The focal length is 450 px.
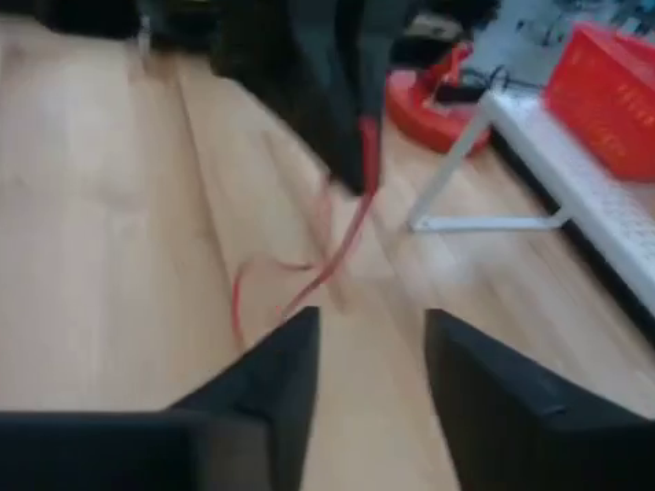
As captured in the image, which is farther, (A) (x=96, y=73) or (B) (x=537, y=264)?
(B) (x=537, y=264)

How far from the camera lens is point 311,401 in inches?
3.53

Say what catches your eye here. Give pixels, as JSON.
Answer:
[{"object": "thin red rubber band", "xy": [330, 268]}]

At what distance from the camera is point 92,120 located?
35.4 centimetres

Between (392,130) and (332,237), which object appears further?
(392,130)

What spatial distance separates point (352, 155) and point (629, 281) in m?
0.179

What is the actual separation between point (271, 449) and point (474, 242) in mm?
397

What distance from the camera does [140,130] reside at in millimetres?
365

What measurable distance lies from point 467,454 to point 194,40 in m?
0.495

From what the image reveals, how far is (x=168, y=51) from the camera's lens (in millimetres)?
455

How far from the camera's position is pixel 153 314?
10.44 inches

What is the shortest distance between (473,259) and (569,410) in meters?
0.365

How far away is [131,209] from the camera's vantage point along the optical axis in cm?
31.0

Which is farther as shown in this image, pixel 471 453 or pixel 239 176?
pixel 239 176

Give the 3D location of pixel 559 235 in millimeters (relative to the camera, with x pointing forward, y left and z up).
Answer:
(492, -262, 12)

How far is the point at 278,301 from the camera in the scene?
0.303 m

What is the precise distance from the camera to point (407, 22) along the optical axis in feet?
0.567

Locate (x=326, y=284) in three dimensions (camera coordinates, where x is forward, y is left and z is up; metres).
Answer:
(0.326, 0.001, -0.029)
